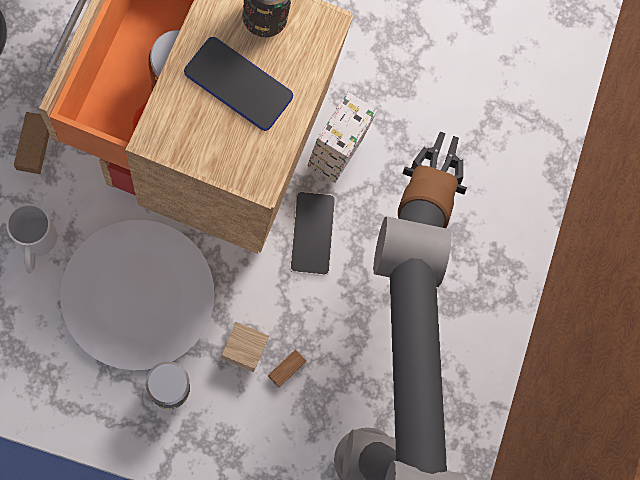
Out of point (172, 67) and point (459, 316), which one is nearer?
point (172, 67)

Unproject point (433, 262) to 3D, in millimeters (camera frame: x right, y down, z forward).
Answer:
(144, 29, 1379)

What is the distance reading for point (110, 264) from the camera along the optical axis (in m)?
1.78

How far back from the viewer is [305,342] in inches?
70.77

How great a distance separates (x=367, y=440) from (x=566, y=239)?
489 millimetres

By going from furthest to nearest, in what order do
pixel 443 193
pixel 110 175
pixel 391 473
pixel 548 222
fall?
pixel 548 222 → pixel 110 175 → pixel 443 193 → pixel 391 473

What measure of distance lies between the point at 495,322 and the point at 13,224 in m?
0.81

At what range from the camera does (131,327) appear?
176.7cm

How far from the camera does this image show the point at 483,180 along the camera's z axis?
1.89m

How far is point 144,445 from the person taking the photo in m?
1.74

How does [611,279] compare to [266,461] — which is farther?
[266,461]

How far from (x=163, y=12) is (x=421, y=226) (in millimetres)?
597

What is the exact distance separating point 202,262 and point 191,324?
10.4 centimetres

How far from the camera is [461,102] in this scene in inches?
75.41

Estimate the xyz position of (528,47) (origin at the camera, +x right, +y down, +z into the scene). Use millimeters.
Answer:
(375, -346, 1952)

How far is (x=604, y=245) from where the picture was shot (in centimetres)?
160.1

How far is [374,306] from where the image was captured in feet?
5.98
